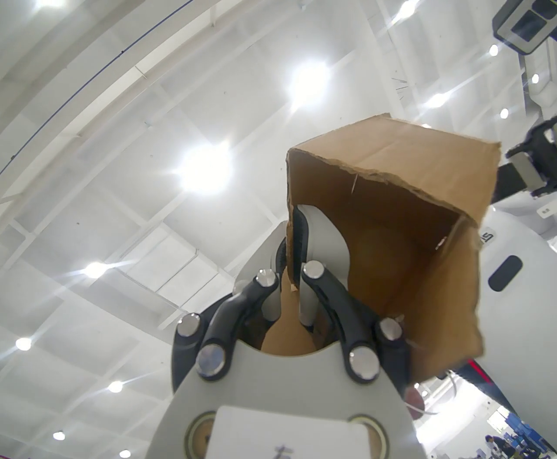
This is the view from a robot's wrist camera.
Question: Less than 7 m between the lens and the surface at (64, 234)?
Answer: Yes.

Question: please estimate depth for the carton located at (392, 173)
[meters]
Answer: 0.08

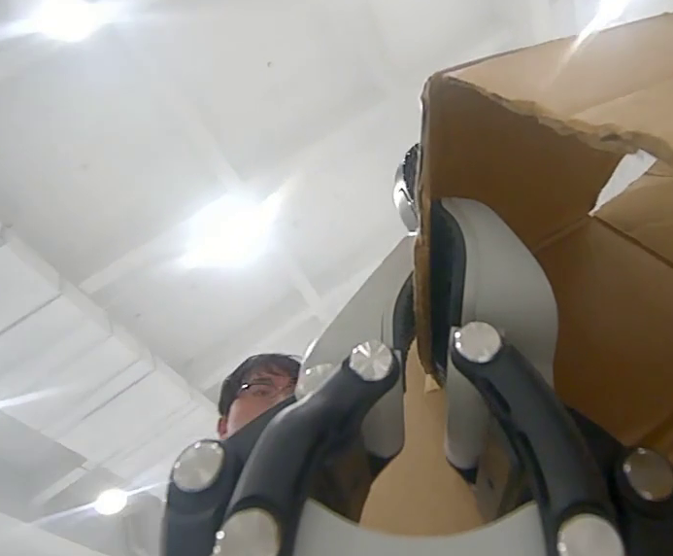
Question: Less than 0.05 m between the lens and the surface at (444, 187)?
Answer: No.

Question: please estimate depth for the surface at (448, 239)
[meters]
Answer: 0.11

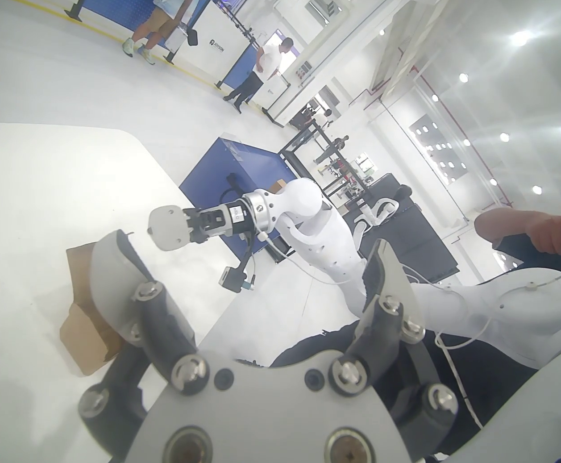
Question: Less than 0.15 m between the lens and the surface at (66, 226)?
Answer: No.

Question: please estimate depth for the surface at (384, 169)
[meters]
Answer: 6.07

